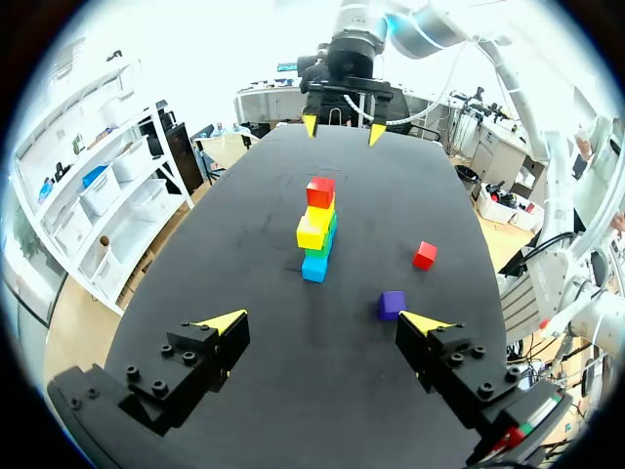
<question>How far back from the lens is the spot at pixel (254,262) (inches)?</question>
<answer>12.9 inches</answer>
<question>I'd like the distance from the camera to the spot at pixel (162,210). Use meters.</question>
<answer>1.273 meters</answer>
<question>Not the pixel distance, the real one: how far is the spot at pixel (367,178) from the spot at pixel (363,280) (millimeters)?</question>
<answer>286 millimeters</answer>
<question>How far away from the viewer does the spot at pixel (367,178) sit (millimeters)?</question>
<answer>487 millimeters</answer>
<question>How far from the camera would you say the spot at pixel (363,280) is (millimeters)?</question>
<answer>304 millimeters</answer>
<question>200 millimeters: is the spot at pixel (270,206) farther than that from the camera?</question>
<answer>yes</answer>
